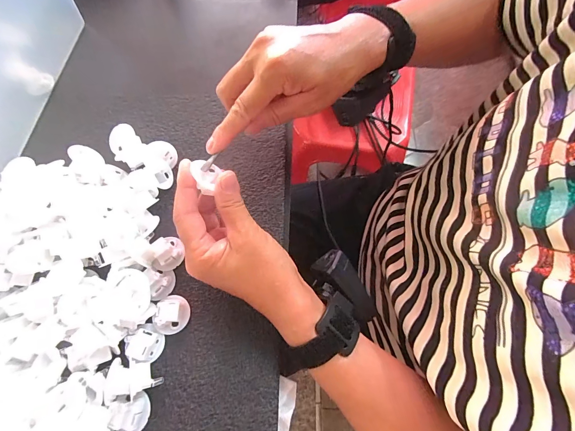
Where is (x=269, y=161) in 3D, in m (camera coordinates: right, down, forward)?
(-0.020, -0.058, 0.324)

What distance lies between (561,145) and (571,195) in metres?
0.033

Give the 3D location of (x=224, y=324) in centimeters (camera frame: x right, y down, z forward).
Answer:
(-5.7, 9.8, 27.2)

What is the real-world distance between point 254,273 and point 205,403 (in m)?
0.116

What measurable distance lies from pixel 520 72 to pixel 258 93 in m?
0.230

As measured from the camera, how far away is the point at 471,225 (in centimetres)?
24.1

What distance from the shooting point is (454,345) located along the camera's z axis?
219 mm

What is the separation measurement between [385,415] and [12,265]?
1.072 ft

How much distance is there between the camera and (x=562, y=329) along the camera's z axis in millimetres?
162

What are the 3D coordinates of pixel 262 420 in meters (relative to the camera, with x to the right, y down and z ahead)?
(-0.019, 0.159, 0.236)

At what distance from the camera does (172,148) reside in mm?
315

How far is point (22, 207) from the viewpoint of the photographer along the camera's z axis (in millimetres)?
277

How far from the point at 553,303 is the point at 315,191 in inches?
13.75

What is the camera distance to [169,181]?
31.6 centimetres

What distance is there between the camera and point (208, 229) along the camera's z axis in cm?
27.1

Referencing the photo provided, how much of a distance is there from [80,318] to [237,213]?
15.8 centimetres

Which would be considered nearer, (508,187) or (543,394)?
(543,394)

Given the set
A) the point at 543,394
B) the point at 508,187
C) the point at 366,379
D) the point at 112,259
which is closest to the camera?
the point at 543,394

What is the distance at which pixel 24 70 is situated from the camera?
36.2 cm

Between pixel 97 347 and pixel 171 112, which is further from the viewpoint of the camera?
pixel 171 112

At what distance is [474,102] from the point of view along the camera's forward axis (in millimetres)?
1214

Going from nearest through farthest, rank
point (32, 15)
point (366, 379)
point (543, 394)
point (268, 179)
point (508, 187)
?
point (543, 394) < point (508, 187) < point (366, 379) < point (268, 179) < point (32, 15)

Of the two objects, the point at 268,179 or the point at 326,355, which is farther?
the point at 268,179
